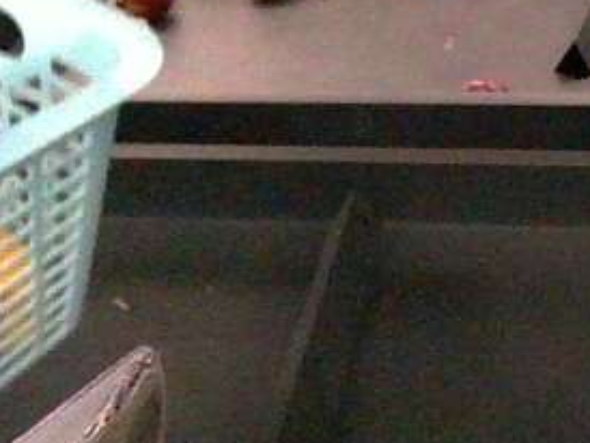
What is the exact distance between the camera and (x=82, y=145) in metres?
0.393

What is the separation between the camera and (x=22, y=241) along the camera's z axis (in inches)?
15.94

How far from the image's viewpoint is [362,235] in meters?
0.773

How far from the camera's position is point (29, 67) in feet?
1.455

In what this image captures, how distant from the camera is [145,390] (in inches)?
3.88

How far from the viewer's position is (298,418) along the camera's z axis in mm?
571

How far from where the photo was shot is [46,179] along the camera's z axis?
393mm

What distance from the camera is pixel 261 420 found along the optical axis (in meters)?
0.639

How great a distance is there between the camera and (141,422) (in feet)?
0.319
